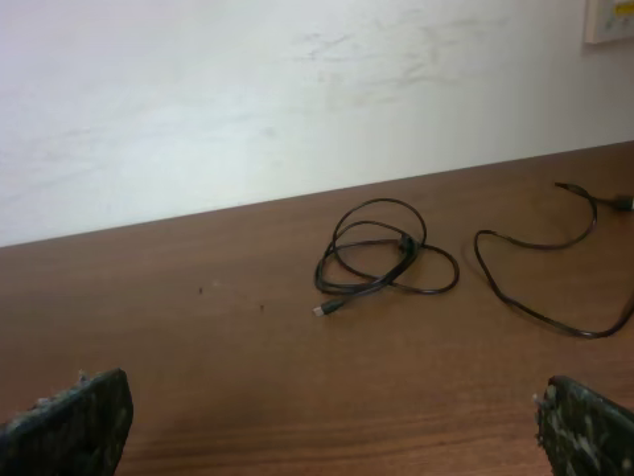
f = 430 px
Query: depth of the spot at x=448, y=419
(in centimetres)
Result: Its depth is about 27.1 cm.
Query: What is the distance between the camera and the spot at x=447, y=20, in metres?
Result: Roughly 0.513 m from the viewpoint.
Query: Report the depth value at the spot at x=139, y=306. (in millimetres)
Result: I'd say 462 mm.
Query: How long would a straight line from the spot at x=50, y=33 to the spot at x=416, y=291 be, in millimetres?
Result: Best guess: 531 mm.
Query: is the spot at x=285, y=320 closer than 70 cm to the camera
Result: yes
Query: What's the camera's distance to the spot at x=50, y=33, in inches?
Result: I'd estimate 21.0 in.
